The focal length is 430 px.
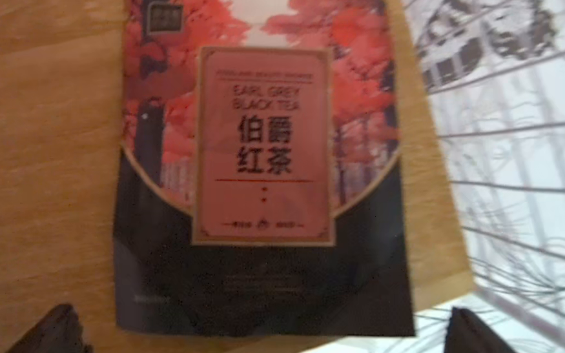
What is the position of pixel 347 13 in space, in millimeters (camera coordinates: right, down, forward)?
(18, -44, 118)

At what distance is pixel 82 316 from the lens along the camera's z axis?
113 mm

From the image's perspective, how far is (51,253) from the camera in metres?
0.110

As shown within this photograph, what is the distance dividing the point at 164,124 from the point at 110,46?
0.025m

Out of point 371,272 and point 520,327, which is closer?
point 371,272

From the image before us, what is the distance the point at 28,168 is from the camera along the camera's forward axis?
0.108 meters

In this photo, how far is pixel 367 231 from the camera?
120 mm

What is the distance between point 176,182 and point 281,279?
0.035 metres

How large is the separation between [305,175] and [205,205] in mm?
27

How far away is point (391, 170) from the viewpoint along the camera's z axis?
4.76 inches

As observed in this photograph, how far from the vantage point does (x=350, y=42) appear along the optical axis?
0.386 feet

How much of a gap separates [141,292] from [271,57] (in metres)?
0.064

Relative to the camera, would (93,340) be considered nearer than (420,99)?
Yes

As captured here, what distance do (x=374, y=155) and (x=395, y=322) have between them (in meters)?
0.040

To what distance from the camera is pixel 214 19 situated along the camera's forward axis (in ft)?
0.368

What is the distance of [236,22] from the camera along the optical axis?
4.44 inches

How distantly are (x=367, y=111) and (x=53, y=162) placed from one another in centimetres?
8.2

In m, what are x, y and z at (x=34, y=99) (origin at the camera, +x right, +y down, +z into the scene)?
(-0.063, -0.019, 0.107)

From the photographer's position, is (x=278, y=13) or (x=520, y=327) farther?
(x=520, y=327)

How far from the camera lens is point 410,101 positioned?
13.3 centimetres

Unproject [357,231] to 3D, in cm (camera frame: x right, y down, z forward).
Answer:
(1.9, 1.2, 12.0)
